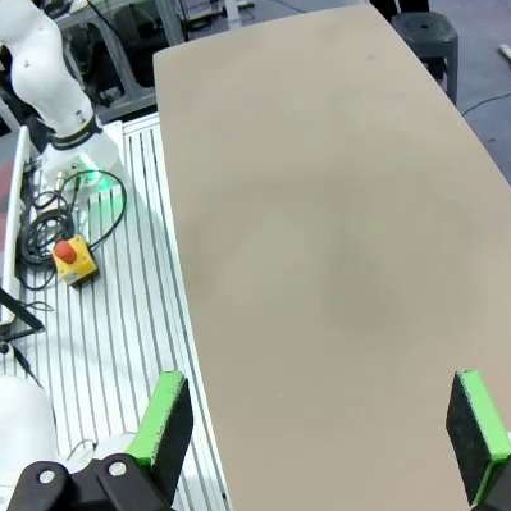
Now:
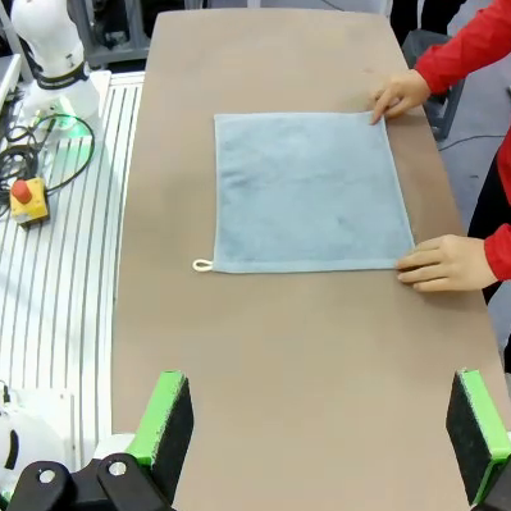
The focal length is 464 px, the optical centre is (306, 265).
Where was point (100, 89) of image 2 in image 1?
[116, 139]
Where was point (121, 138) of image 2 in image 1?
[150, 181]
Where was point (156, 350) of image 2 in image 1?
[244, 367]
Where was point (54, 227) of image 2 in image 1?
[106, 280]
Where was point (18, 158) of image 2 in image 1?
[51, 223]
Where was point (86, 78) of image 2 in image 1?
[100, 131]
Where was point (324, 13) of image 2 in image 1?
[312, 15]
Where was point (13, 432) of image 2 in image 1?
hidden
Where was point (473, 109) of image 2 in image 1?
[471, 77]
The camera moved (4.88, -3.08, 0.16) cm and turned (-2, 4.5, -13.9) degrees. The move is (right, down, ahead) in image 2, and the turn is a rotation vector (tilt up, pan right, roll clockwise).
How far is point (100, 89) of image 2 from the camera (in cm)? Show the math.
Match in image 1: (116, 139)
Lens distortion: too large to triangulate
Estimated depth ≈ 105.2 cm
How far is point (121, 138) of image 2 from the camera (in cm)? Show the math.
Match in image 1: (150, 181)
Lens distortion: too large to triangulate
Estimated depth ≈ 99.5 cm
